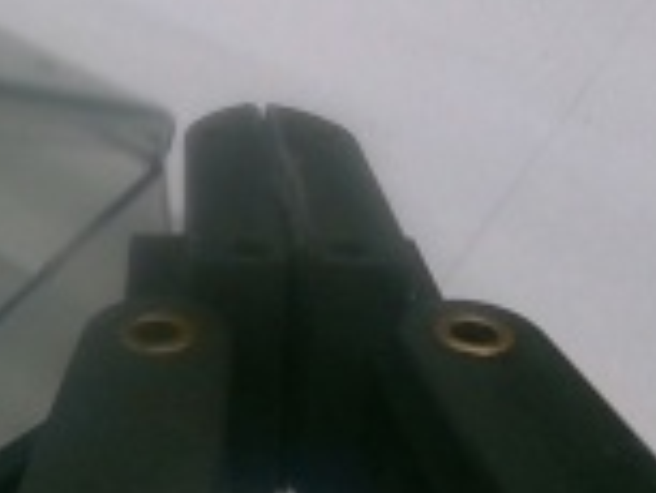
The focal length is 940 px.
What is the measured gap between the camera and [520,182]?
7.76 inches

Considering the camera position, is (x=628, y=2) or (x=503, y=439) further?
(x=628, y=2)

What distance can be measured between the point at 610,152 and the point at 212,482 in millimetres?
163

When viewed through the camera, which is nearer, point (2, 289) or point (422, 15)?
point (2, 289)

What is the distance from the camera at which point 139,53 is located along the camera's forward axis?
0.22 m

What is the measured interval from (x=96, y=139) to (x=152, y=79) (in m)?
0.02

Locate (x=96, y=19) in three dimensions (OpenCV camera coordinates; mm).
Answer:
(-59, -58, 229)

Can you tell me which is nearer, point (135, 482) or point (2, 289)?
point (135, 482)

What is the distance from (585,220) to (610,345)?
2.9cm

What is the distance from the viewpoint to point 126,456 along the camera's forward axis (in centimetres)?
6.0

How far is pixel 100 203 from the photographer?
0.619ft

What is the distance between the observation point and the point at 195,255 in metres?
0.08

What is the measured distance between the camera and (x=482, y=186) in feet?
0.64

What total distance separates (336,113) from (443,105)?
2.4 centimetres

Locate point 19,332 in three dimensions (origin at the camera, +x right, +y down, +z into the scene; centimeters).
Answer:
(-5.7, 1.6, 16.7)

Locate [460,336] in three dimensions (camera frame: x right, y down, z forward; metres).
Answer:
(0.010, 0.007, 0.074)

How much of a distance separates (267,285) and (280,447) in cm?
1.4

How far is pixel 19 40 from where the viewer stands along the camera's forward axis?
0.22m

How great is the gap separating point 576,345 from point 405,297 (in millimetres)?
100

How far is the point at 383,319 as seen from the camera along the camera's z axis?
0.08m

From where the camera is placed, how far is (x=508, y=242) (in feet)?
0.61

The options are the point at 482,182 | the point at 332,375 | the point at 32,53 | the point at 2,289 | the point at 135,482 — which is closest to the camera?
the point at 135,482

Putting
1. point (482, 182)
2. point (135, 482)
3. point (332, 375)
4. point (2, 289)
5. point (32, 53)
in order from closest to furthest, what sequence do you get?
point (135, 482)
point (332, 375)
point (2, 289)
point (482, 182)
point (32, 53)
